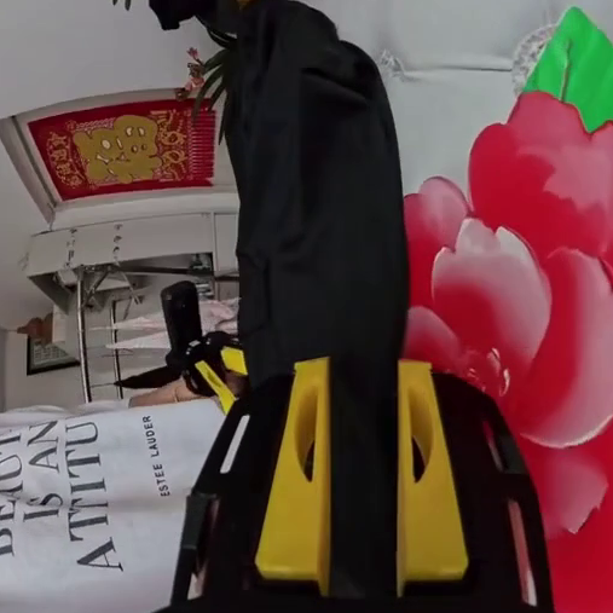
Which has more distance from the camera: pixel (312, 528) or pixel (392, 608)?
pixel (312, 528)
So how far away from us is pixel (212, 121) in this picture? Answer in m. A rough figure will do. Just the number.
1.93
Give me the range from the camera to pixel (186, 224). Answer in m. A rough figure will do. Just the number.
2.41
How much extra depth does pixel (179, 155) have over pixel (444, 487)? Answer in m. A rough figure will do. Just the number.
2.03
Are the camera and pixel (447, 571) separated by more than 0.03 m?
yes
